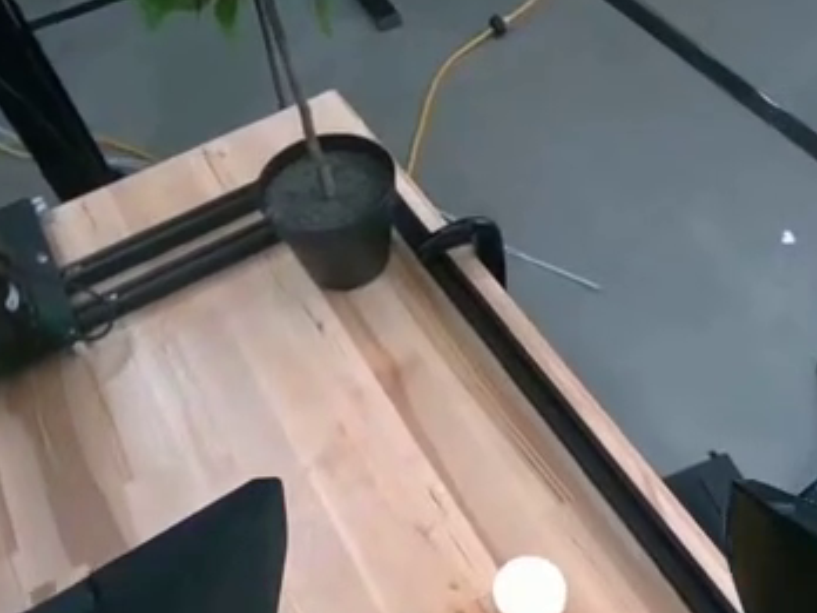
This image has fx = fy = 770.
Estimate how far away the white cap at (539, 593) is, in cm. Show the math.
True span ≈ 4.5 cm
Opposite edges: (494, 593), (566, 593)
Span in the image = 566 - 494 = 72 px
Depth = focal length · true span / span in the image = 770 · 4.5 / 72 = 48.1 cm
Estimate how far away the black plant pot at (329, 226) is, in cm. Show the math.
True span ≈ 10.7 cm
Opposite edges: (264, 212), (390, 212)
Span in the image = 390 - 264 = 126 px
Depth = focal length · true span / span in the image = 770 · 10.7 / 126 = 65.4 cm
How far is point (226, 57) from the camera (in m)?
2.39
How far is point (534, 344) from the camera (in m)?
0.65
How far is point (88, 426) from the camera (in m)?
0.65
